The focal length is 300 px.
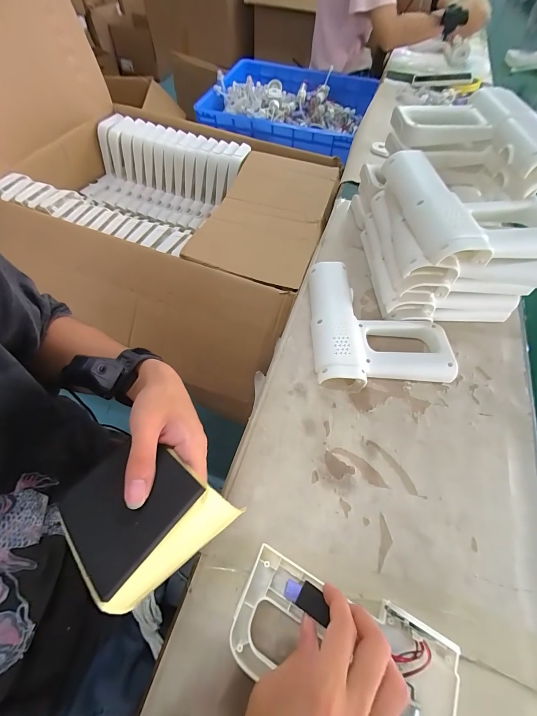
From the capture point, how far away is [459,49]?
1.032m

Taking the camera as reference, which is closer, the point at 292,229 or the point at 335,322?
the point at 335,322

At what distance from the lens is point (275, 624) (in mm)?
280

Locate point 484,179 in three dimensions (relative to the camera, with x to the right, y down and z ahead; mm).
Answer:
(339, -280, 471)

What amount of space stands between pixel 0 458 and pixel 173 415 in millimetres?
196

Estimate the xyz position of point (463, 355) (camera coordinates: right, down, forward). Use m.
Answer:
(0.278, -0.004, 0.428)

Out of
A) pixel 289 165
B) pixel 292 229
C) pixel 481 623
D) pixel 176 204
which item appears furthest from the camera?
pixel 176 204

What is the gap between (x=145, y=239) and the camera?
58.1cm

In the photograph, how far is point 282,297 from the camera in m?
0.489

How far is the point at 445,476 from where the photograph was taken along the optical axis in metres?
0.345

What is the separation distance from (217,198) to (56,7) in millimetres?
451

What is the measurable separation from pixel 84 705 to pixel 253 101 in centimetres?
135.1

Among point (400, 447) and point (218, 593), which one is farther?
point (400, 447)

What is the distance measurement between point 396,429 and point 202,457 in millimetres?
246

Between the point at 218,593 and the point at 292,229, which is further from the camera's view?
the point at 292,229

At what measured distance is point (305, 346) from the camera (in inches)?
17.09

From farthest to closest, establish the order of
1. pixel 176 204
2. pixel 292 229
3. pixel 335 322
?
pixel 176 204 → pixel 292 229 → pixel 335 322

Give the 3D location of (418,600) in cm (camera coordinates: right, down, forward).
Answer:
(14.5, 23.3, 28.8)

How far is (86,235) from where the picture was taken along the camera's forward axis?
0.549 m

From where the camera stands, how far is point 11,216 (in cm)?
56.9

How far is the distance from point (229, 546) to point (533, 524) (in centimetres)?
32.5

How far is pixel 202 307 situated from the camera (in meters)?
0.529

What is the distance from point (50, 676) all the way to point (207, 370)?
412 mm
